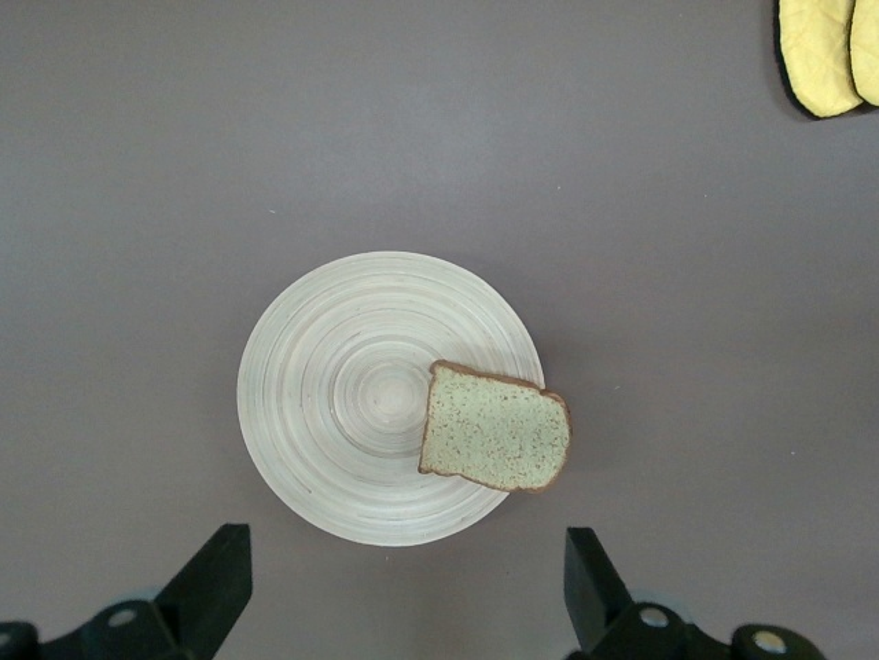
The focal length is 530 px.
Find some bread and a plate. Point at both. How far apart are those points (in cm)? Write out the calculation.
Bread: at (496, 429), depth ≈ 51.1 cm
Plate: at (334, 377), depth ≈ 53.9 cm
Gap across the image ≈ 16.8 cm
Depth gap = 53.9 - 51.1 = 2.8 cm
Distance = sqrt(gap across the image^2 + depth gap^2) = sqrt(16.8^2 + 2.8^2) = 17.0 cm
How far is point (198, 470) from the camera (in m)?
0.57
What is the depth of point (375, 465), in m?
0.55
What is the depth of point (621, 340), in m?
0.55
